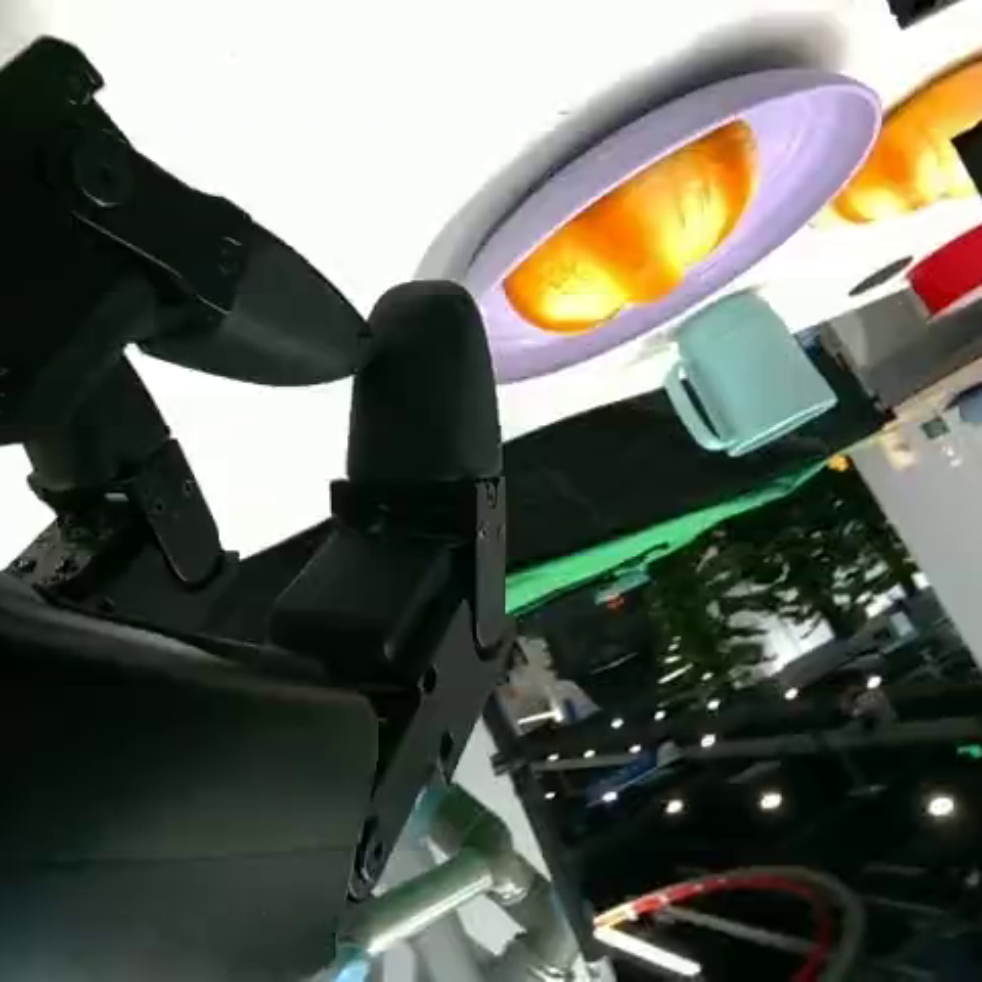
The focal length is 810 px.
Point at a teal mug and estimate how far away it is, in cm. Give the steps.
Position in the image: (741, 367)
Edges: (677, 415), (797, 340)
Size in pixels = √((797 - 677)² + (415 - 340)²) = 142 px
True size ≈ 9.4 cm
Distance = focal length × true size / size in pixels = 810 × 9.4 / 142 = 53.6 cm
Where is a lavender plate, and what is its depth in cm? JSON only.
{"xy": [833, 123], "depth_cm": 32.0}
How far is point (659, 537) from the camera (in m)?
1.087
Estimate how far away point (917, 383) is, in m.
1.854
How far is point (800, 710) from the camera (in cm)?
448.4
